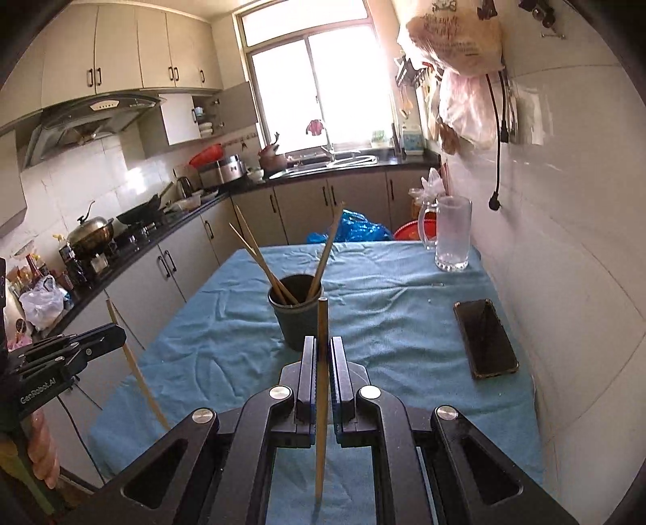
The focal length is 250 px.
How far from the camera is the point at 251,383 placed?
0.352 metres

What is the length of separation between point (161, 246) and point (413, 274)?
1188 mm

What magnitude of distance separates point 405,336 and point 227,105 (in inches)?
91.88

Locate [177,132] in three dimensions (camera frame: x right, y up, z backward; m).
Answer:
(-1.014, 1.056, -1.344)

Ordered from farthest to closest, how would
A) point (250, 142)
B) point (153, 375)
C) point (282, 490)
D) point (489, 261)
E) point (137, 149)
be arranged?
point (250, 142) > point (137, 149) > point (489, 261) > point (153, 375) > point (282, 490)

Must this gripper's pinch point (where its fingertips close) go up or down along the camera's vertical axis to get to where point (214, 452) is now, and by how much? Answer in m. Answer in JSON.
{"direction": "down", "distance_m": 0.017}

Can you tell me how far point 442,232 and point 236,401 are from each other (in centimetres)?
50.3

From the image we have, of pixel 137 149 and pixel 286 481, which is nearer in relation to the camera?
pixel 286 481

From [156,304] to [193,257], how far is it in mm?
385

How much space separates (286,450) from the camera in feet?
0.829

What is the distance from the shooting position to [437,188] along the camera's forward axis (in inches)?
42.94

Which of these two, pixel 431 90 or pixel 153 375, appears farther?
pixel 431 90

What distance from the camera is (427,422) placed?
0.216 feet

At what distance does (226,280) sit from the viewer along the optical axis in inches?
25.00

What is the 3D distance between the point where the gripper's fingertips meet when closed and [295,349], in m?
0.281

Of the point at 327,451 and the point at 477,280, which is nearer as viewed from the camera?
the point at 327,451

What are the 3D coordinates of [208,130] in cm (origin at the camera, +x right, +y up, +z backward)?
(-97.2, 131.7, -175.5)

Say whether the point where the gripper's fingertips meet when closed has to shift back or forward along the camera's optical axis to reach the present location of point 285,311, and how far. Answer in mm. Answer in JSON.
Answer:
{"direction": "forward", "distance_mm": 214}

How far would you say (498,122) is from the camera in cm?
41.7

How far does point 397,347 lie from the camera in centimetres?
36.2

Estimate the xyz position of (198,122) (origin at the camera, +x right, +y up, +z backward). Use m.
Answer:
(-1.013, 1.322, -1.613)

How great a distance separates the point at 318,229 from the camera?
5.492 ft

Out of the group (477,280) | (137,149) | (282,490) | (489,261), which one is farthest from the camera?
(137,149)

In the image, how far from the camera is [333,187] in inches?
58.23

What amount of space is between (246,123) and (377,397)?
2333mm

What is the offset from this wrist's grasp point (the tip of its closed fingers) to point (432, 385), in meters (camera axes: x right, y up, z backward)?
(0.155, -0.109, -0.163)

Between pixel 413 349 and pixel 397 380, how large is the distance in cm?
6.1
